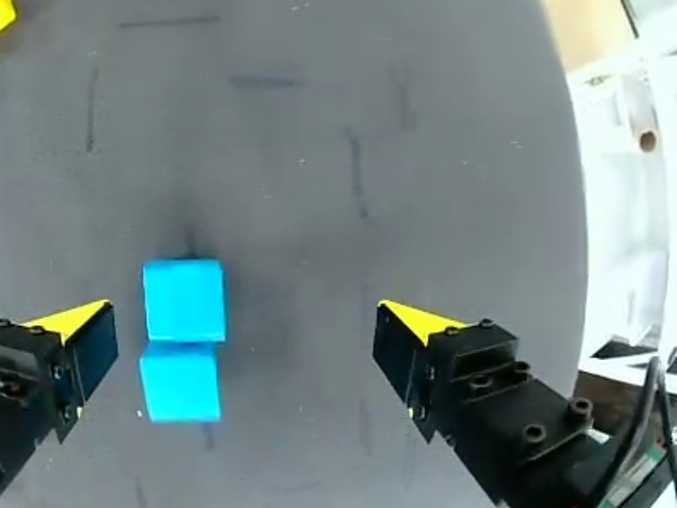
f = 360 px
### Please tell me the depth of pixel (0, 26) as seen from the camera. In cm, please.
10.0 centimetres.

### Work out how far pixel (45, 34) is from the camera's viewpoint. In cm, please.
11.4 centimetres.

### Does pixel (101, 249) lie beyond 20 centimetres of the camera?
No.

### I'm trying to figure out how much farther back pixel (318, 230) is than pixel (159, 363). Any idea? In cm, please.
4.8 centimetres.

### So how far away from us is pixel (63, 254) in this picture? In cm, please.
13.3 centimetres.

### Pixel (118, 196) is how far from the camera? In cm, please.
14.0 centimetres.

